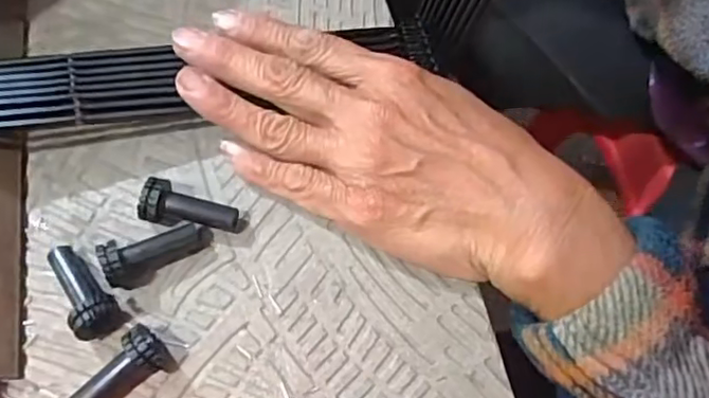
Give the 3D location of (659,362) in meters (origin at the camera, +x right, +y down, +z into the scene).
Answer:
(0.108, 0.058, 0.226)

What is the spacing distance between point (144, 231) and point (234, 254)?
0.04 meters

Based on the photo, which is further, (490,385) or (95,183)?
(95,183)

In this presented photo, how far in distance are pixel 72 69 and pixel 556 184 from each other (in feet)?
0.65

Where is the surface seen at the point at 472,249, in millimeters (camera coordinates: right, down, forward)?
(44, 19, 235)

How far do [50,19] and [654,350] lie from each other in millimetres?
293

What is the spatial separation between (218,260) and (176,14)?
12.4 centimetres

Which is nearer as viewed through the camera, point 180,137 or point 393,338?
point 393,338

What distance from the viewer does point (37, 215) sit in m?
0.26

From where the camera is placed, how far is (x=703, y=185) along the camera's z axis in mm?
450

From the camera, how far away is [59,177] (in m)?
0.27

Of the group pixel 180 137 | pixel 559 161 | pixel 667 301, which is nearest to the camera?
pixel 667 301

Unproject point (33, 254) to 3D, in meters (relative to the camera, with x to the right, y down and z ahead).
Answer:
(-0.129, 0.022, 0.257)

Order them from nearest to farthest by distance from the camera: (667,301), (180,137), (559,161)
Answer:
(667,301) → (559,161) → (180,137)

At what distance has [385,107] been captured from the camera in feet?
0.79

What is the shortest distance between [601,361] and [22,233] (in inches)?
9.01

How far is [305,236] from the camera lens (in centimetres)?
25.7

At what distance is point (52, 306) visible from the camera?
0.25 metres

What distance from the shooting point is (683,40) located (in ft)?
1.01

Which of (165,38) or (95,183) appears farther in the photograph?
(165,38)

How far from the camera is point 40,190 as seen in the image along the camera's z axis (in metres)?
0.27

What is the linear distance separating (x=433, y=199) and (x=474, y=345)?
57 mm

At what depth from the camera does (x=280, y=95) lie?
251 millimetres
